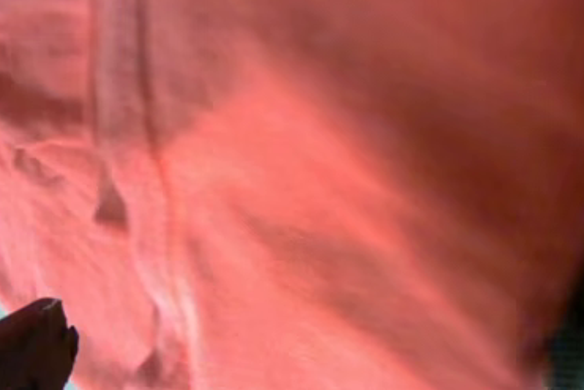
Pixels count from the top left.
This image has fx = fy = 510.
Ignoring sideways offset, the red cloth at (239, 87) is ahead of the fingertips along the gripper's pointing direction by 46 mm.
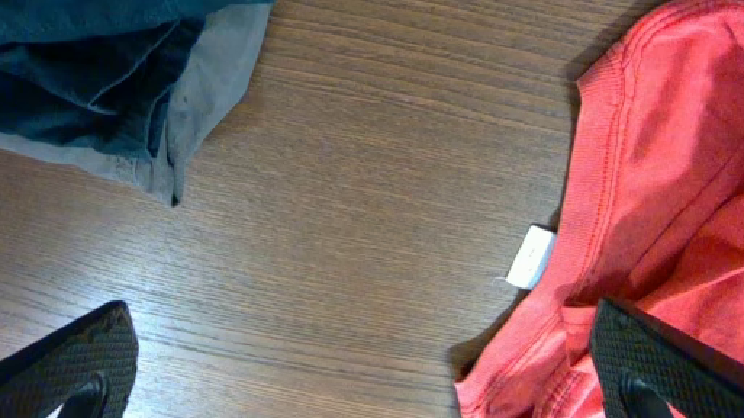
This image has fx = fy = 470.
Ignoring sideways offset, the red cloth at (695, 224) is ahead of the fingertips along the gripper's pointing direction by 113 mm.
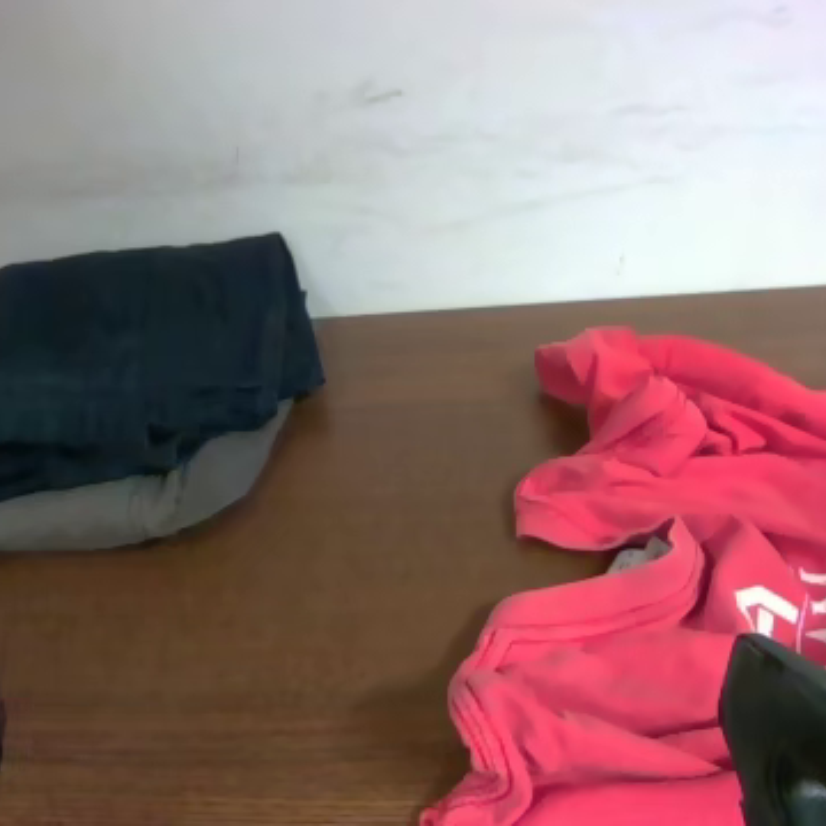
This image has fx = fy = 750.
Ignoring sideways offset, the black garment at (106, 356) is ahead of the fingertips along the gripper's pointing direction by 365 mm.
